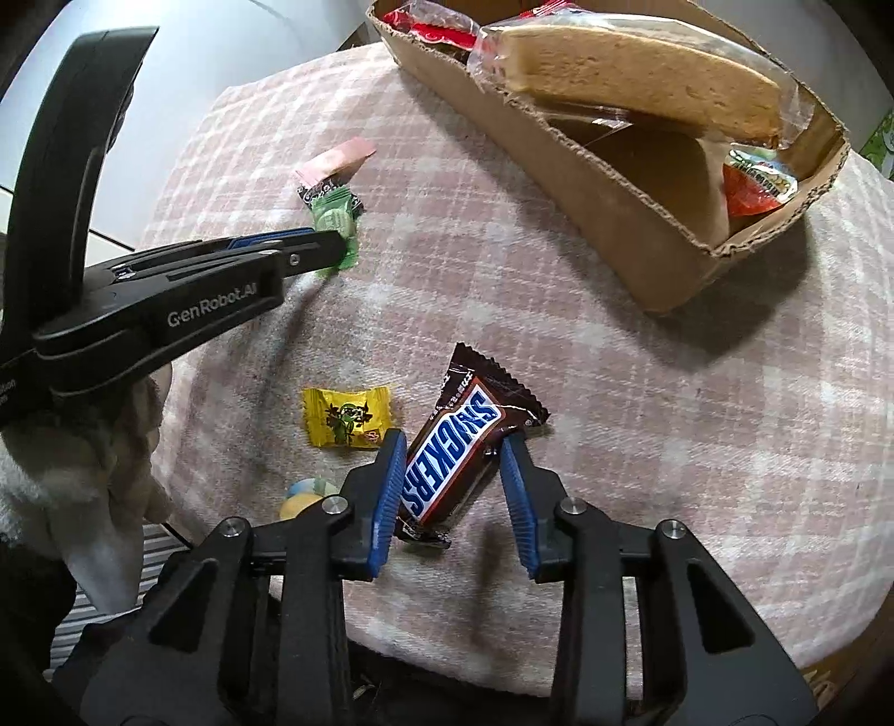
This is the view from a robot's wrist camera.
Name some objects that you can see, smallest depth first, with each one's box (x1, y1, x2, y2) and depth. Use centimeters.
- brown cardboard box: [369, 0, 850, 313], 7.0 cm
- brown Snickers bar: [396, 343, 549, 548], 12.3 cm
- yellow candy: [303, 386, 391, 448], 13.8 cm

